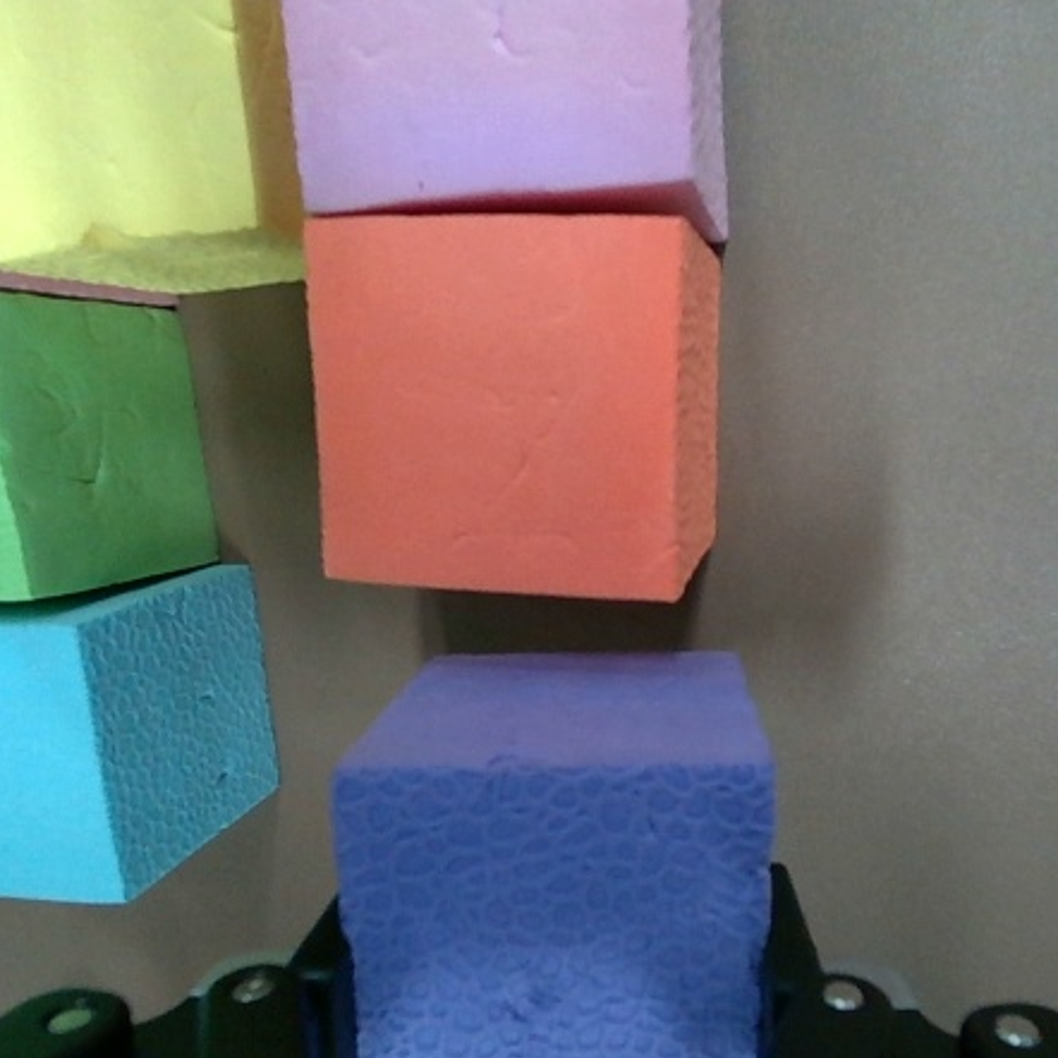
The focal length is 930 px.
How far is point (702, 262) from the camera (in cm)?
16.2
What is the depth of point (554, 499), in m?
0.148
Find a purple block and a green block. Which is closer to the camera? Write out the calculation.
Purple block: pixel (554, 819), depth ≈ 12.2 cm
Green block: pixel (32, 467), depth ≈ 17.5 cm
Compare the depths: 12.2 < 17.5
Closer: purple block
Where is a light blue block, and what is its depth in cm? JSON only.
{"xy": [58, 748], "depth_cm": 17.9}
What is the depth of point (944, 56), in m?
0.175
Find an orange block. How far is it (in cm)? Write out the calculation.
Location: (515, 365)
Edge pixels: (513, 216), (513, 592)
Span in pixels = 592 - 216 = 376 px
Actual span ≈ 5.8 cm
Depth = focal length × actual span / span in pixels = 930 × 5.8 / 376 = 14.3 cm
